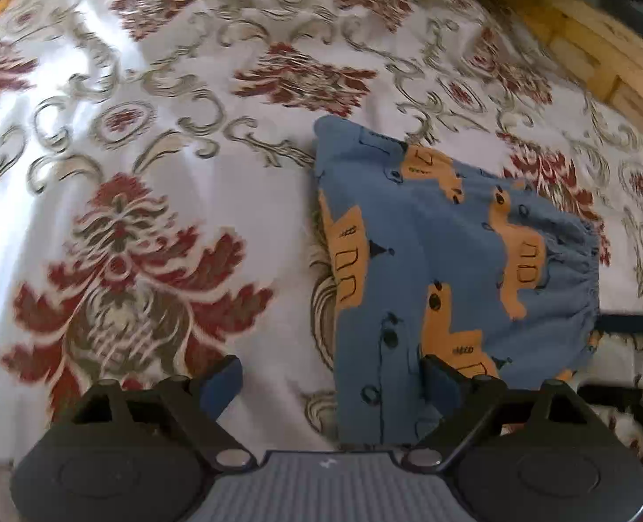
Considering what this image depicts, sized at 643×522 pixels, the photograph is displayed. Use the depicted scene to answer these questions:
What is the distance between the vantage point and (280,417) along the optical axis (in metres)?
0.134

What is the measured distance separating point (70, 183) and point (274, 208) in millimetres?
160

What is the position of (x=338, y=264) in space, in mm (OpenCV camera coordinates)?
(9, 2, 171)

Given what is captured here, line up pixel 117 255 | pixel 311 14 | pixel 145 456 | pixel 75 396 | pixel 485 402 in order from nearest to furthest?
pixel 145 456
pixel 485 402
pixel 75 396
pixel 117 255
pixel 311 14

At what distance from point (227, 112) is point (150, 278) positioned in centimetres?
18.6

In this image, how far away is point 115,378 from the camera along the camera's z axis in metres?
0.125

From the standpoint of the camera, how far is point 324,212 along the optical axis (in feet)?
0.633

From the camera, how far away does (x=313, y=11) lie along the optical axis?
38.9cm

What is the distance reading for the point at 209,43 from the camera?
33.7 cm

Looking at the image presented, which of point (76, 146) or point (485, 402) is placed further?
point (76, 146)

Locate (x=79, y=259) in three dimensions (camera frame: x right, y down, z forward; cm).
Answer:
(-15.2, -0.4, 16.4)

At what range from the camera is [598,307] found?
190mm

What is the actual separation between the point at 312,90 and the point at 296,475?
0.346m

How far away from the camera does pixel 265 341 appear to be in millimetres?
156

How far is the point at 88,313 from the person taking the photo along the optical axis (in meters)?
0.143

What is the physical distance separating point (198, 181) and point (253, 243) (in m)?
0.070

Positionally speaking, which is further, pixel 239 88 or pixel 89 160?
pixel 239 88

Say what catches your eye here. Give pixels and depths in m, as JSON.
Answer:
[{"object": "bed cover", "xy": [119, 225], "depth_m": 0.186}, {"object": "pants", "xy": [441, 277], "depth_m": 0.171}]
